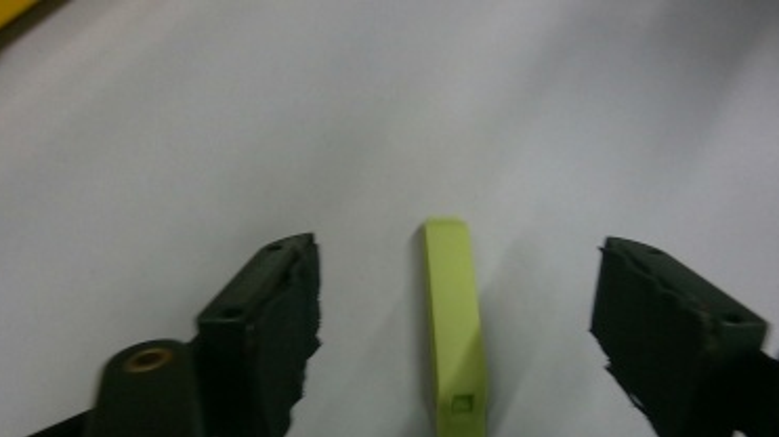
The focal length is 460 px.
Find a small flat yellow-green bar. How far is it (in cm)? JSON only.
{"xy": [454, 337], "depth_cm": 12.2}
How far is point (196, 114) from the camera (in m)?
0.157
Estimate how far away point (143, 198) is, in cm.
14.3
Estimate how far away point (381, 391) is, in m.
0.126
